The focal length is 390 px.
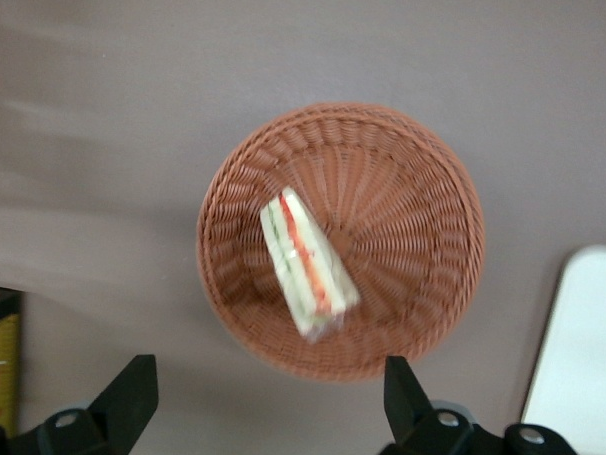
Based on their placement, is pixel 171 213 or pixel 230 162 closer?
pixel 230 162

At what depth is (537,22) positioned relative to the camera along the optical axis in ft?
1.334

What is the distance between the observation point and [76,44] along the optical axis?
0.422 m

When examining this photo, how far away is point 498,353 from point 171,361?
40.7cm

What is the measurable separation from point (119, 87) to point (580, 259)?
0.556 metres

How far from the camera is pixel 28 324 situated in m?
0.480

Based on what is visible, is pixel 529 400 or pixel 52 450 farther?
pixel 529 400

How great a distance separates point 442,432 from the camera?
9.7cm

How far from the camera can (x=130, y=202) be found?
45.0 centimetres

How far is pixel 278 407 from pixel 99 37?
0.480 m

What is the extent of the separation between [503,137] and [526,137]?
25 millimetres

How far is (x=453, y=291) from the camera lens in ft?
1.335

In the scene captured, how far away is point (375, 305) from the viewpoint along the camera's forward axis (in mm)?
448

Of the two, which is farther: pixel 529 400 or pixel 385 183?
pixel 529 400

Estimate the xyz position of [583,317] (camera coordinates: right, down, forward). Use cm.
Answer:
(33.4, 10.7, 45.7)

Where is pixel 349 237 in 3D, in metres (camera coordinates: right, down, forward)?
(0.052, 0.011, 0.433)

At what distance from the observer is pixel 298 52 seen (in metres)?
0.417
